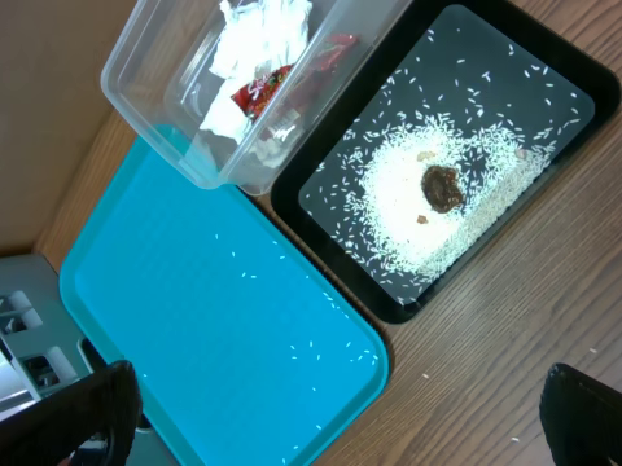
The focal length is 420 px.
Pixel 29,267 has a depth from the camera of 614 mm.
In this photo, of pixel 456,56 and pixel 144,109, the one closer to the camera is pixel 456,56.
For pixel 42,118 versus pixel 594,157, the deeper object is pixel 42,118.
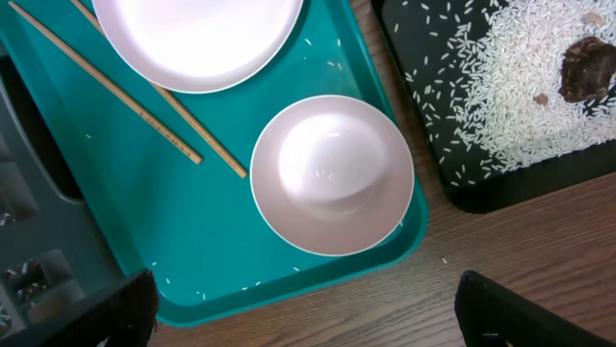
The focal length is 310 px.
Pixel 102,90 has a depth from the camera of 302 mm.
In this photo, of pixel 149,18 and pixel 561,29, the one closer to the camera is pixel 561,29.
For pixel 501,125 versus pixel 126,221, the deeper object is pixel 126,221.
